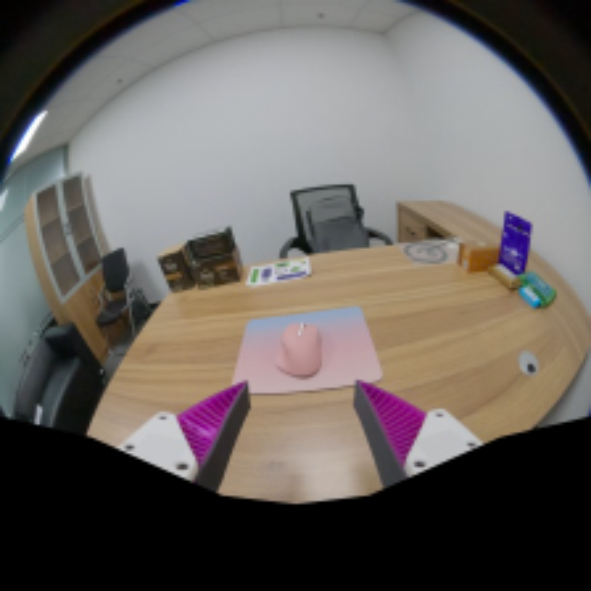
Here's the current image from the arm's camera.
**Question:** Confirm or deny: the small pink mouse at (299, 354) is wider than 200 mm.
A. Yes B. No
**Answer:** B

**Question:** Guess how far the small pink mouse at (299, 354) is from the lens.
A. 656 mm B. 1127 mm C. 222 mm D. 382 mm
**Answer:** D

